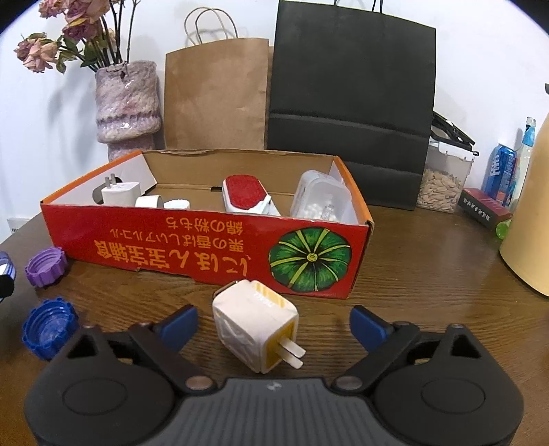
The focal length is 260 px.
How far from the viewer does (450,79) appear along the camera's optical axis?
342 millimetres

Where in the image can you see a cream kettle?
[530,233]

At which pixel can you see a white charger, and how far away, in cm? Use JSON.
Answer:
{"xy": [122, 194], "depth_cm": 25.9}

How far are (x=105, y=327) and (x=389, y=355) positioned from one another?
0.629ft

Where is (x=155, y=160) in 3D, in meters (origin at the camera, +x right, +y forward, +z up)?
(-0.204, 0.379, 0.148)

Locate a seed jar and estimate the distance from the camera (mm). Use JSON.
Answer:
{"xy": [443, 185], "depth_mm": 366}

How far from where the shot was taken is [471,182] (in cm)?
45.2

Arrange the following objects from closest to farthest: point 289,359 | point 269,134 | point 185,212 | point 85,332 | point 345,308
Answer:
point 85,332 → point 289,359 → point 185,212 → point 345,308 → point 269,134

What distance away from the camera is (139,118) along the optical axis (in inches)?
14.23

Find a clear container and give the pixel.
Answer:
(321, 201)

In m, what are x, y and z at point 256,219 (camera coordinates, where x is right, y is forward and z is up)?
(-0.013, 0.168, 0.019)

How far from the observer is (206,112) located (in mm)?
378

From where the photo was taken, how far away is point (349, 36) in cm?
26.5

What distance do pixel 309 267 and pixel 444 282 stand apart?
15.9cm

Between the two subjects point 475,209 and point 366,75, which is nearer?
point 366,75

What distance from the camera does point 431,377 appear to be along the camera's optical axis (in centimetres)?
5.1

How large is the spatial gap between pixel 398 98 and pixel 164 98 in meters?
0.41

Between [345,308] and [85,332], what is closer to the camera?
[85,332]

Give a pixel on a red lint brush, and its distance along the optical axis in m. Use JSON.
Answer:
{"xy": [245, 194], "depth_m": 0.303}

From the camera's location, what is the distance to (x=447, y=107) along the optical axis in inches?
14.84

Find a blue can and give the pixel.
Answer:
(499, 175)

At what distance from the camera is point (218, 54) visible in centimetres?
33.1

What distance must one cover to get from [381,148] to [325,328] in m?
0.29
